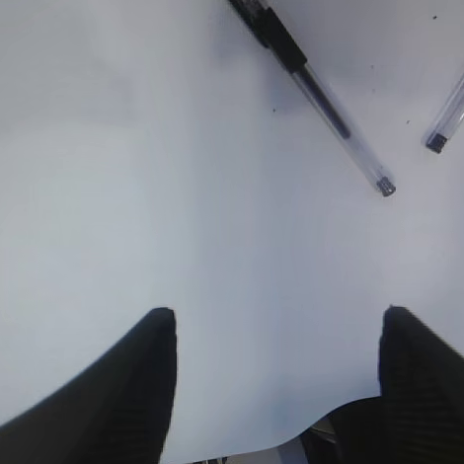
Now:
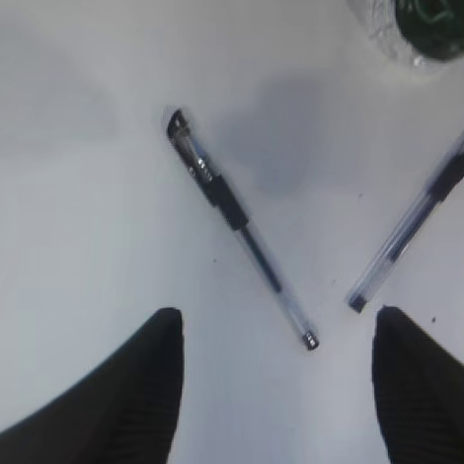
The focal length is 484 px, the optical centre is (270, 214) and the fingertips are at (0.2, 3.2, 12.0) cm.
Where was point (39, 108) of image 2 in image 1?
out of view
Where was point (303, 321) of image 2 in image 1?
[376, 167]
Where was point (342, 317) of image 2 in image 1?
[419, 157]
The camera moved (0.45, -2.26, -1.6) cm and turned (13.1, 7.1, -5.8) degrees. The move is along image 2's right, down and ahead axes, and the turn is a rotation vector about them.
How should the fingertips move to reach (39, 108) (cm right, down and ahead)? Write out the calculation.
In image 1: out of view, so can't triangulate
Depth by eye: about 23.8 cm
Right of the camera: about -11.2 cm
Down from the camera: about -5.2 cm
Offset = (right, down, depth) - fingertips = (-11.2, -5.2, 23.8) - (0.2, 3.2, 12.0) = (-11.4, -8.4, 11.8) cm
Would closing now pinch that exact spot? no
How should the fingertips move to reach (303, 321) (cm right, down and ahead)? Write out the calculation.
In image 1: (376, 167)
Lens distortion: small
Corrected for the turn = (376, 167) rotated by (-13.1, -7.1, 5.8) degrees = (313, 286)
Parallax in y = 286 - 321 = -35 px
Pixels from centre = 286 - 214 = 72 px
Depth = (focal length * move down - pixels from centre * move ahead) / parallax = (484 * (-2.26) - 72 * (-1.6)) / (-35) = (-1093.84 - (-115.2)) / (-35) = -978.64 / (-35) = 28.0 cm
Right of the camera = (x - centre x) * depth / focal length = (303 - 270) * 28.0 / 484 = 1.9 cm
Down from the camera = (y - centre y) * depth / focal length = (321 - 214) * 28.0 / 484 = 6.2 cm
Offset = (right, down, depth) - fingertips = (1.9, 6.2, 28.0) - (0.2, 3.2, 12.0) = (1.7, 3.0, 16.0) cm
Would closing now pinch that exact spot? no
